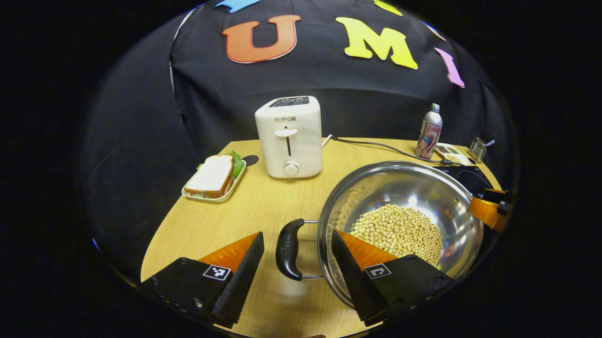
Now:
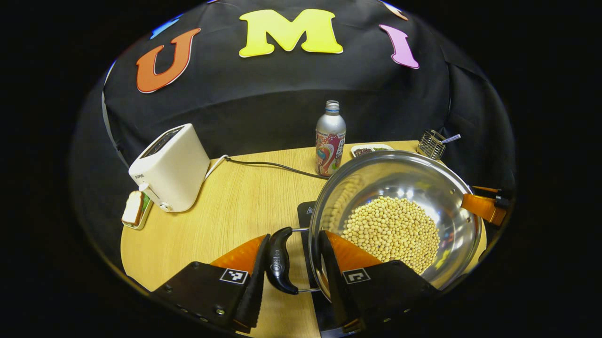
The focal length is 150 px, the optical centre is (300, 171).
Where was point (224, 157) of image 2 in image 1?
[330, 137]
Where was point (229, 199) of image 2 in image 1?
hidden
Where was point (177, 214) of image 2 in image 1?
[298, 181]
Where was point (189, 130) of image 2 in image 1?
[316, 101]
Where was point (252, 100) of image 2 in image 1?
[353, 93]
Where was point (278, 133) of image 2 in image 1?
[369, 126]
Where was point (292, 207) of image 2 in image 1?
hidden
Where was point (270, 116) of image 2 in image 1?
[366, 110]
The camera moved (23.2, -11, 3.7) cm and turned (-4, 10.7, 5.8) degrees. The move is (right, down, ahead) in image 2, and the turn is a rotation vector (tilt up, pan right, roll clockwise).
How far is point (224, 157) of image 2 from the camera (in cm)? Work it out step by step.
Match in image 1: (330, 137)
Lens distortion: too large to triangulate
Estimated depth ≈ 42.0 cm
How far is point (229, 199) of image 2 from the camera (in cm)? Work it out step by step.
Match in image 1: hidden, so can't triangulate
Estimated depth ≈ 29.2 cm
